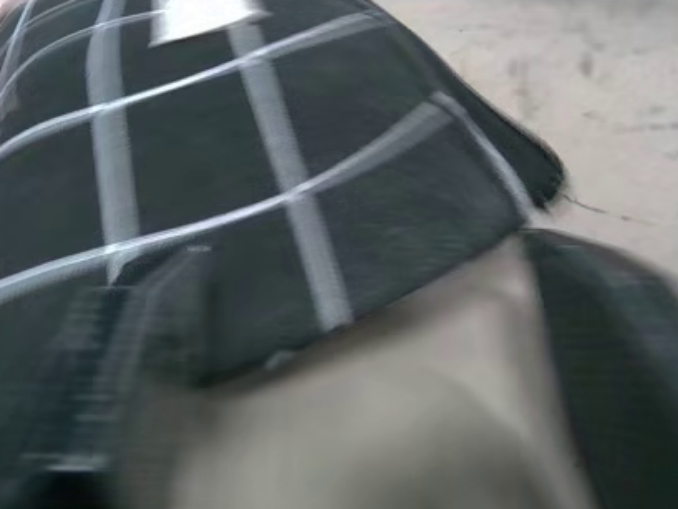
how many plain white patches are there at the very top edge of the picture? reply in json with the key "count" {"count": 1}
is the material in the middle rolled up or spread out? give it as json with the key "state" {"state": "spread out"}
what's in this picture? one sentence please a blurry close-up of a dark piece of material with a pale grid pattern, over something beige-grey, with another dark thing on the right and a pale surface behind.
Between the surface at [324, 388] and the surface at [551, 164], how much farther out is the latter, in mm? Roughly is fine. 24 millimetres
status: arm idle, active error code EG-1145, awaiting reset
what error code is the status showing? it's EG-1145
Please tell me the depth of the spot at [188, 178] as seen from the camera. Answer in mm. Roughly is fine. 128 millimetres
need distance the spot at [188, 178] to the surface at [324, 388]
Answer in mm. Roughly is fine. 50 millimetres
